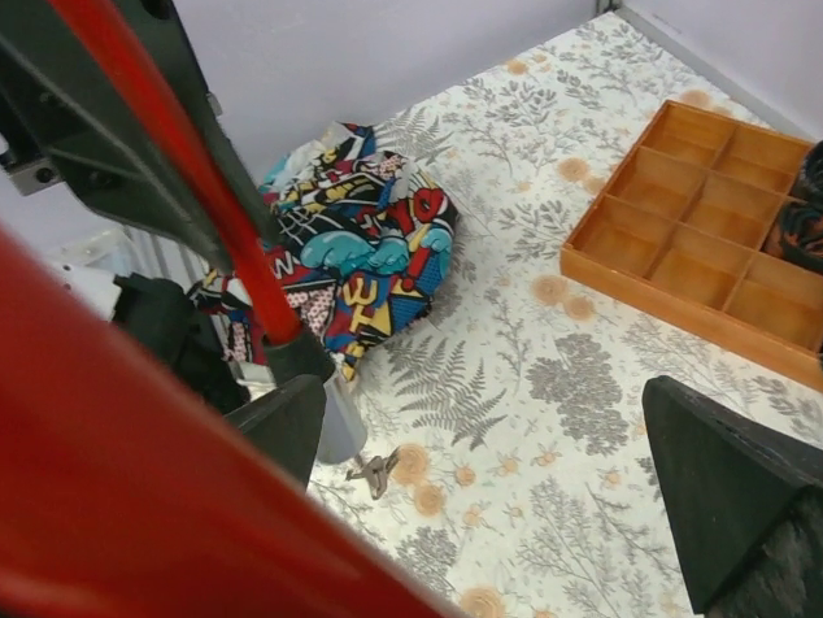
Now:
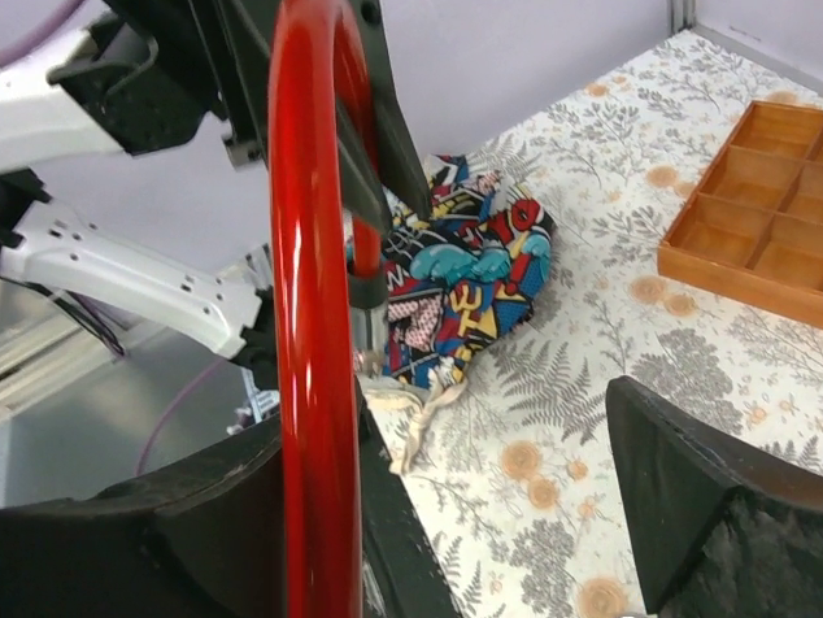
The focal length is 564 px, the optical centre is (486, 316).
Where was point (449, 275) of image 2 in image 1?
[344, 265]
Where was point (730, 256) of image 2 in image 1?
[631, 261]
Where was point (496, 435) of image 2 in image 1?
[385, 436]
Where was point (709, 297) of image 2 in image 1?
[608, 302]
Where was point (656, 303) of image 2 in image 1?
[556, 304]
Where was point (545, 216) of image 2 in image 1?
[449, 206]
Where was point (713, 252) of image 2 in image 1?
[615, 256]
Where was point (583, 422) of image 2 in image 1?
[474, 427]
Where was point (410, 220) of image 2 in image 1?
[306, 198]
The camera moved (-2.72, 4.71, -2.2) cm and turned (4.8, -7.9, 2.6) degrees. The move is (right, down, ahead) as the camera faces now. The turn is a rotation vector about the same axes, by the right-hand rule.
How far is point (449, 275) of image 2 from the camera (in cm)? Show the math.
In image 1: (344, 265)
Lens distortion: small
With the camera's turn undone = (344, 265) rotated by (-4.8, 7.9, -2.6) degrees = (424, 318)
Disparity in y = 318 − 275 = 43 px
Pixels from centre = 318 − 316 = 2 px
Depth = (focal length × move down − pixels from centre × move ahead) ÷ disparity = (564 × 4.71 − 2 × (-2.2)) ÷ 43 = (2656.44 − (-4.4)) ÷ 43 = 2660.84 ÷ 43 = 61.9 cm
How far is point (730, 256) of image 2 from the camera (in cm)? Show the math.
In image 1: (631, 261)
Lens distortion: small
With the camera's turn undone = (631, 261) rotated by (-4.8, 7.9, -2.6) degrees = (715, 298)
Disparity in y = 298 − 256 = 42 px
Pixels from centre = 298 − 316 = -18 px
Depth = (focal length × move down − pixels from centre × move ahead) ÷ disparity = (564 × 4.71 − (-18) × (-2.2)) ÷ 42 = (2656.44 − 39.6) ÷ 42 = 2616.84 ÷ 42 = 62.3 cm
